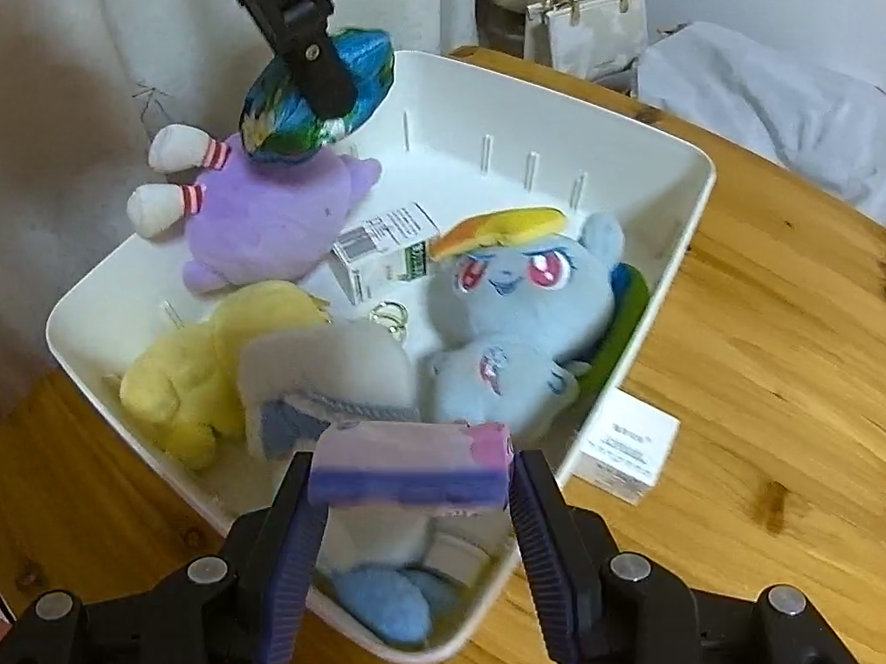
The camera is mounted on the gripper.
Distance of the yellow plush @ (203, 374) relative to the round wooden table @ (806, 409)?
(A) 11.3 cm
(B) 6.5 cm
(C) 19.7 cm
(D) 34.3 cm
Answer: D
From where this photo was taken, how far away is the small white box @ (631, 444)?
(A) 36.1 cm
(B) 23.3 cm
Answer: B
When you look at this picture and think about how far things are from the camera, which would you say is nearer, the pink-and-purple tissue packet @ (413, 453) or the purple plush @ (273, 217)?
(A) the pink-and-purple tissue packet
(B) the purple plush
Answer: A
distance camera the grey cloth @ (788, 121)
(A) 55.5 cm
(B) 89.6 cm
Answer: A
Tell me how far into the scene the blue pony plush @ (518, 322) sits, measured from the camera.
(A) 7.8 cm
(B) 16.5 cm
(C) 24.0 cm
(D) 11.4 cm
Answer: C
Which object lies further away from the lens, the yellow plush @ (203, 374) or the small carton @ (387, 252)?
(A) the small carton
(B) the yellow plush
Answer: A
